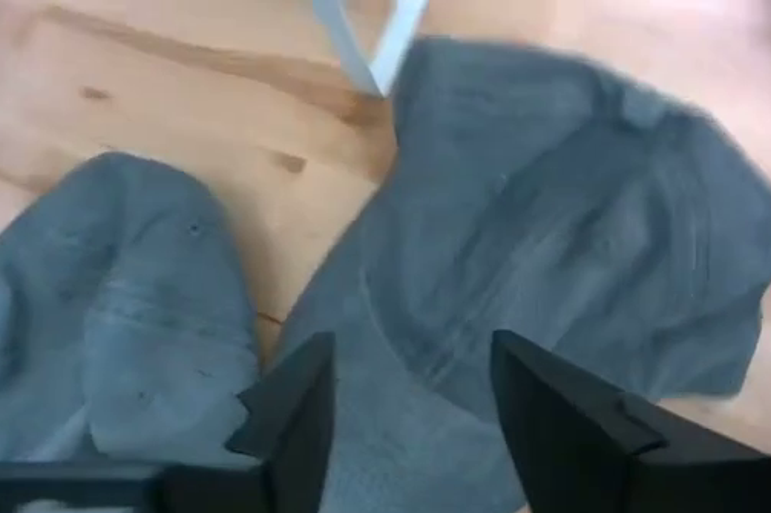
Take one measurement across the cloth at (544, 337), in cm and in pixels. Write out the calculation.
True size ~ 15.4 cm
Edges: (339, 244), (672, 396)
Apparent size = sqrt((672 - 339)**2 + (396 - 244)**2) = 366 px
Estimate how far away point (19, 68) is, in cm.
33.2
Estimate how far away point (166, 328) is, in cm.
21.8
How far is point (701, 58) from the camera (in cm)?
23.6
